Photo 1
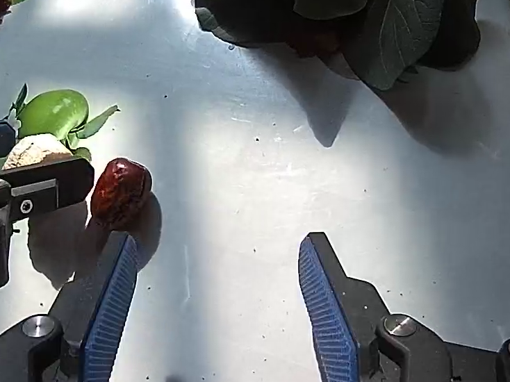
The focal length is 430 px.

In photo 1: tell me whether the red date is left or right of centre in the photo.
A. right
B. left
B

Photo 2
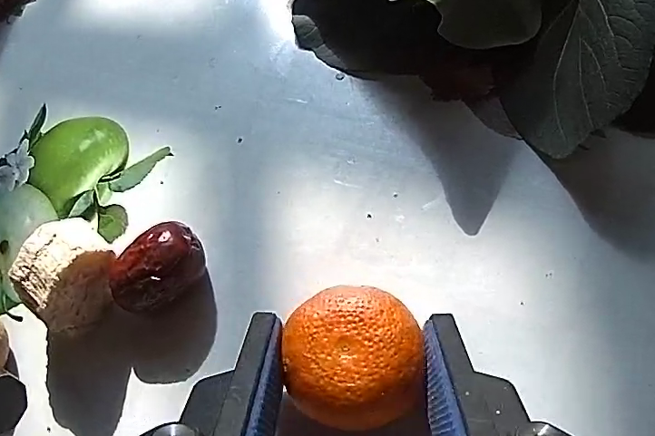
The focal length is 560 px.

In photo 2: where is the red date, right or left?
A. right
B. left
B

